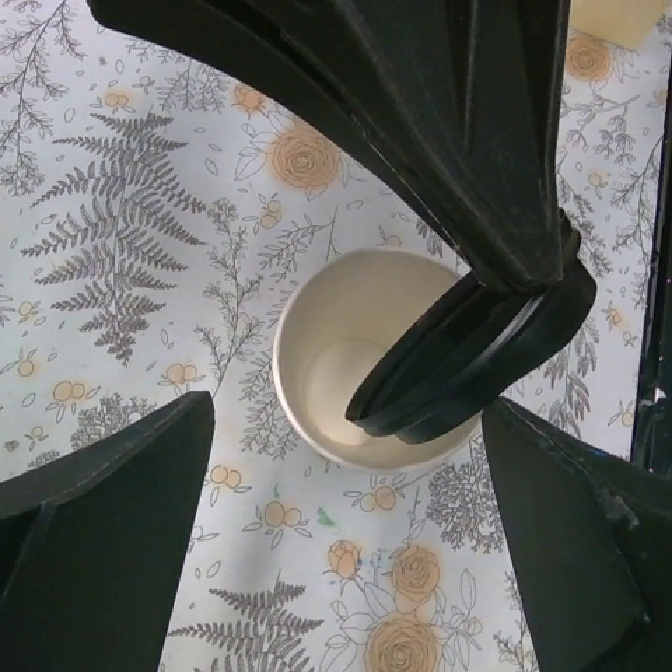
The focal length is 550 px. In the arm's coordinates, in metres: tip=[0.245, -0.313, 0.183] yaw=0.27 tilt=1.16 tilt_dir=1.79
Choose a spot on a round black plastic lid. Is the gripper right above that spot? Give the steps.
Round black plastic lid: pixel (480, 339)
Going straight down, the gripper lands at: (315, 452)
Offset right in the image ≈ 0.028 m
Offset up in the image ≈ 0.013 m
Image right, in the arm's axes = (cos(yaw), sin(yaw)) = (cos(0.27), sin(0.27)) = (0.964, 0.267)
Image up, in the arm's axes = (-sin(yaw), cos(yaw)) = (-0.267, 0.964)
Move = offset right × image right + offset up × image up = 0.028 × (0.964, 0.267) + 0.013 × (-0.267, 0.964) = (0.024, 0.020) m
New position = tip + move = (0.245, -0.313) + (0.024, 0.020) = (0.269, -0.293) m
Length of the move = √(0.024² + 0.020²) = 0.031 m
Lined up (within 0.02 m)? 0.031 ≥ 0.02, so no
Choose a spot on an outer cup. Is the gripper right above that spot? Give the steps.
Outer cup: pixel (366, 297)
Going straight down, the gripper lands at: (315, 452)
Offset right in the image ≈ 0.017 m
Offset up in the image ≈ 0.066 m
Image right, in the arm's axes = (cos(yaw), sin(yaw)) = (cos(0.27), sin(0.27)) = (0.964, 0.267)
Image up, in the arm's axes = (-sin(yaw), cos(yaw)) = (-0.267, 0.964)
Move = offset right × image right + offset up × image up = 0.017 × (0.964, 0.267) + 0.066 × (-0.267, 0.964) = (-0.001, 0.068) m
New position = tip + move = (0.245, -0.313) + (-0.001, 0.068) = (0.244, -0.245) m
Length of the move = √((-0.001)² + 0.068²) = 0.068 m
Lined up (within 0.02 m)? 0.068 ≥ 0.02, so no
